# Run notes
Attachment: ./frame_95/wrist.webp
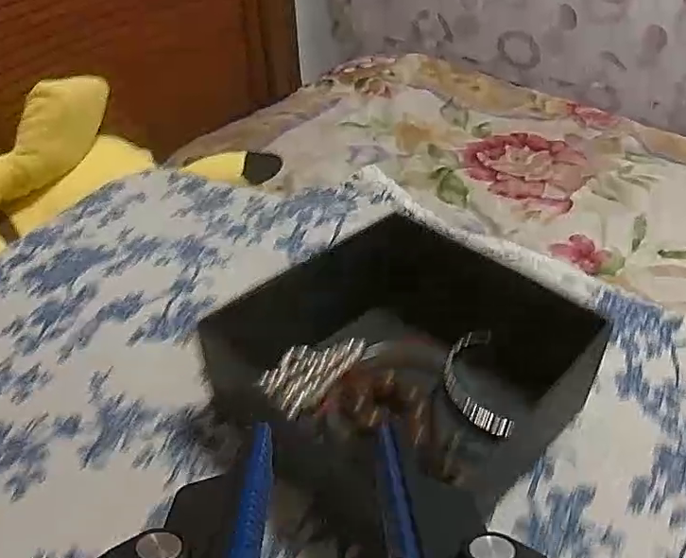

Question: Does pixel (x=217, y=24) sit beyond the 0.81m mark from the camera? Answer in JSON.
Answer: {"result": true}

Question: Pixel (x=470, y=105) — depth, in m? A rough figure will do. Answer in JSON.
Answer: {"result_m": 1.28}

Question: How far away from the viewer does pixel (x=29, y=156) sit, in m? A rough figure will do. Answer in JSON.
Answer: {"result_m": 0.59}

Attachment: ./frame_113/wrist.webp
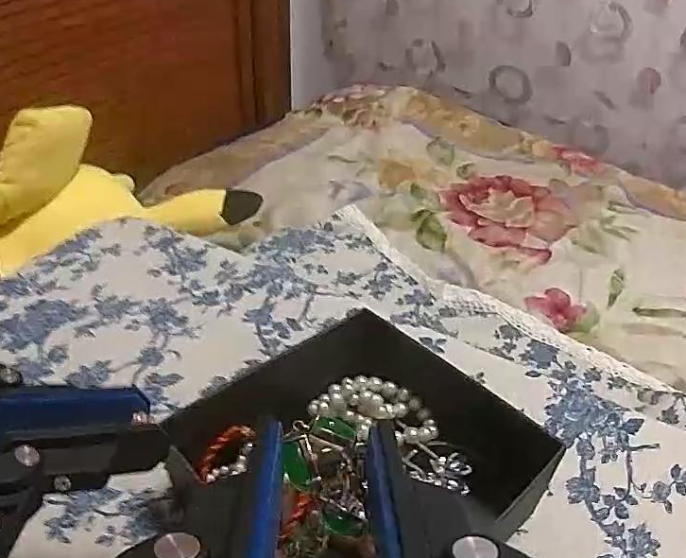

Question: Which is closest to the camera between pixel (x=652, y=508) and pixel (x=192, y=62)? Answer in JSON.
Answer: {"result": "pixel (x=652, y=508)"}

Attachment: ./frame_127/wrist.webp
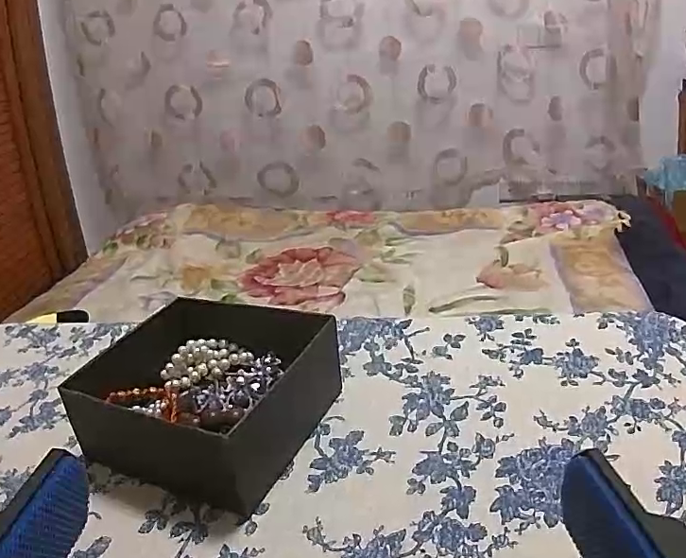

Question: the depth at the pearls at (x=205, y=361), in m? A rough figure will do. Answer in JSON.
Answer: {"result_m": 0.39}

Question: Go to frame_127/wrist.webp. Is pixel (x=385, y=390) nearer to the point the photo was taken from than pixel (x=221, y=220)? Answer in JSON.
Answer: {"result": true}

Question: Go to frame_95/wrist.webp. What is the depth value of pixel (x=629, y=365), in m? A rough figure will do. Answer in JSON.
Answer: {"result_m": 0.28}

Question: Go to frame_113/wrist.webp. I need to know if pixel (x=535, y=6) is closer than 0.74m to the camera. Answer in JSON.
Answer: {"result": false}

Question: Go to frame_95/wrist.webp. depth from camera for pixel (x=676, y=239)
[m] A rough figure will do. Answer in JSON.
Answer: {"result_m": 0.86}

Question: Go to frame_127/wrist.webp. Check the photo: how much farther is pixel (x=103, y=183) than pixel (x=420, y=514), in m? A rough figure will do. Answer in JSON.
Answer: {"result_m": 2.05}

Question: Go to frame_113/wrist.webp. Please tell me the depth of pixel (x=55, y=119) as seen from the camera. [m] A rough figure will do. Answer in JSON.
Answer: {"result_m": 0.60}

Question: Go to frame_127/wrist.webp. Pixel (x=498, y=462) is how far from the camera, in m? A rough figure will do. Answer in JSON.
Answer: {"result_m": 0.31}

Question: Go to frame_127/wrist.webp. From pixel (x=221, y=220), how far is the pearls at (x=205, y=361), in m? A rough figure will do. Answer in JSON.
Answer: {"result_m": 1.18}

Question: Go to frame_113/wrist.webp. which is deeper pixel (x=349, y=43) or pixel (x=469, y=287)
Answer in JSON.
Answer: {"result": "pixel (x=349, y=43)"}

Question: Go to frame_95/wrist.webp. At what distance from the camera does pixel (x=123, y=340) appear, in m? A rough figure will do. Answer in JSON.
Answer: {"result_m": 0.32}

